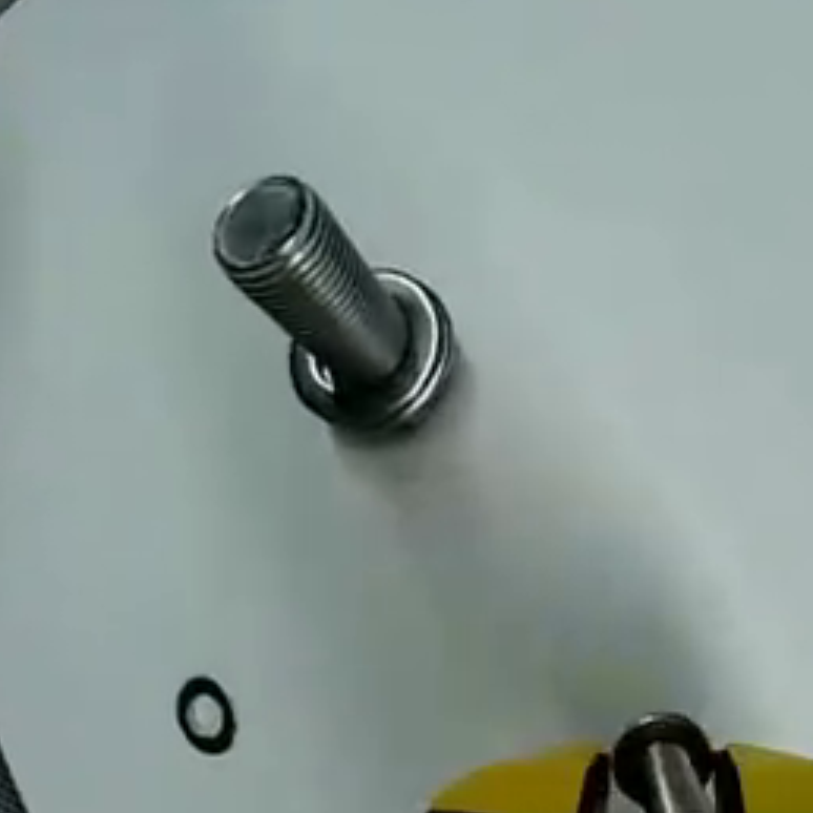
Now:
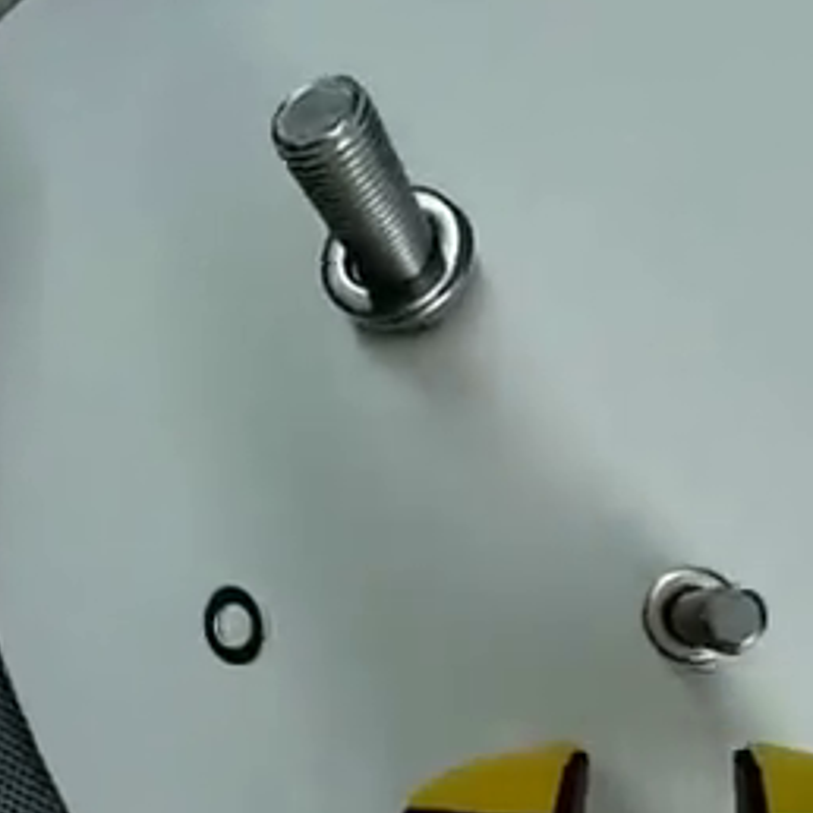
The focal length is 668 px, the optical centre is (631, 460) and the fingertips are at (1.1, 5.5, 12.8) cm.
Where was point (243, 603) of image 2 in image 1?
[215, 696]
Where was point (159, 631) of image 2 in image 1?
[134, 708]
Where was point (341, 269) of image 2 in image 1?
[310, 369]
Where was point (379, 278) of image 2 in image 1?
[351, 378]
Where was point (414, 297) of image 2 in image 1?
[390, 398]
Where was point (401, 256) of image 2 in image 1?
[372, 357]
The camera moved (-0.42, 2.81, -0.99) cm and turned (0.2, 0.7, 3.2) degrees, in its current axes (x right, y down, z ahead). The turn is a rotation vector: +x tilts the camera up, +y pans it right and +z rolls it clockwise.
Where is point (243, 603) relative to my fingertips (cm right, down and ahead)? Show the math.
Same point in image 1: (215, 696)
Lens distortion: too large to triangulate
Depth by eye ≈ 14.1 cm
Right of the camera ≈ -9.5 cm
Down from the camera ≈ 3.5 cm
Offset = (right, down, depth) − fingertips = (-9.5, 3.5, 14.1) − (1.1, 5.5, 12.8) = (-10.6, -2.0, 1.3) cm
Between the fingers? no
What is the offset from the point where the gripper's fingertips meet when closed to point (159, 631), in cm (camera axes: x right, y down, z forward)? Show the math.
Same point in image 1: (134, 708)
Lens distortion: too large to triangulate
Depth by eye ≈ 13.9 cm
Right of the camera ≈ -12.4 cm
Down from the camera ≈ 4.5 cm
Offset = (right, down, depth) − fingertips = (-12.4, 4.5, 13.9) − (1.1, 5.5, 12.8) = (-13.5, -1.0, 1.1) cm
Between the fingers? no
